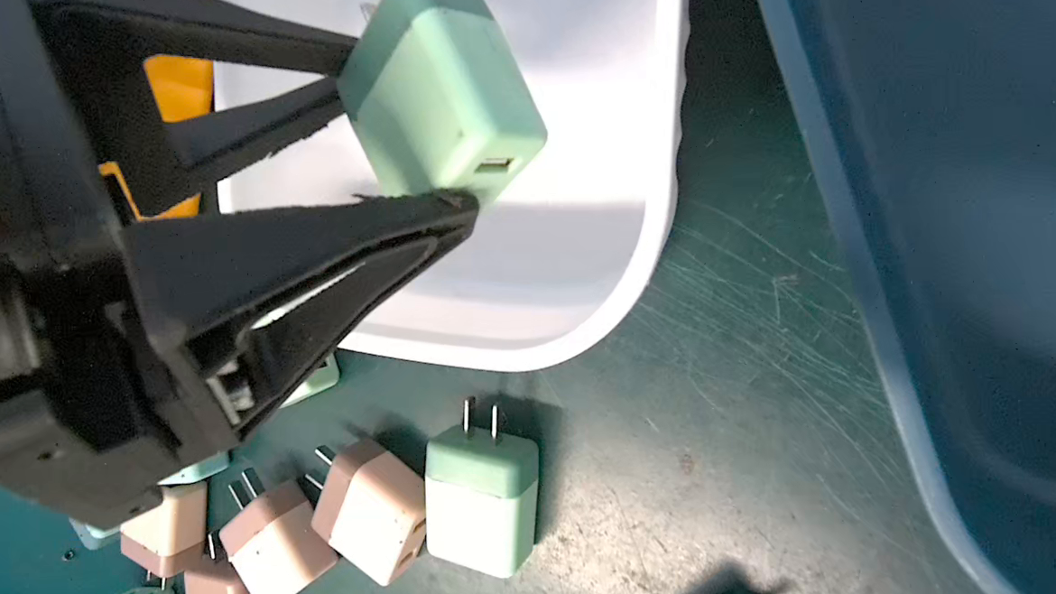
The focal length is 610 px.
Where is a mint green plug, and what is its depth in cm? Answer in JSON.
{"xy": [432, 87], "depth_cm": 13.9}
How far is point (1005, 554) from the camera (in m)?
0.139
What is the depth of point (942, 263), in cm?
17.9
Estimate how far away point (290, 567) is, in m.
0.287
